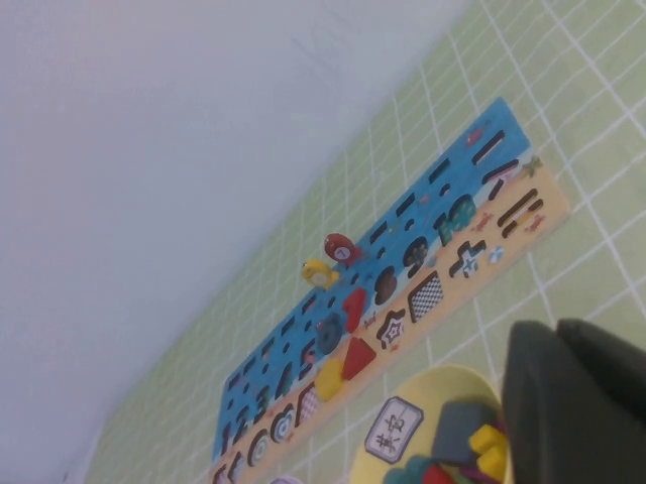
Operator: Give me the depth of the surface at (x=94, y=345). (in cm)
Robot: Roughly 85.2 centimeters from the viewpoint.
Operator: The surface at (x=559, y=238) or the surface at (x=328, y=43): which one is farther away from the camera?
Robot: Looks like the surface at (x=328, y=43).
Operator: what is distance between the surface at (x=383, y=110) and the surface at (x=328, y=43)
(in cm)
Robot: ~9.8 centimeters
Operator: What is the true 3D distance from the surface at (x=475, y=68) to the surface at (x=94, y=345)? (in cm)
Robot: Around 61.9 centimeters, point to point.
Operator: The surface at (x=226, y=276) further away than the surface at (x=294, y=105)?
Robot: yes
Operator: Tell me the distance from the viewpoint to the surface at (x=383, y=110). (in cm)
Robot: Approximately 69.2 centimeters.
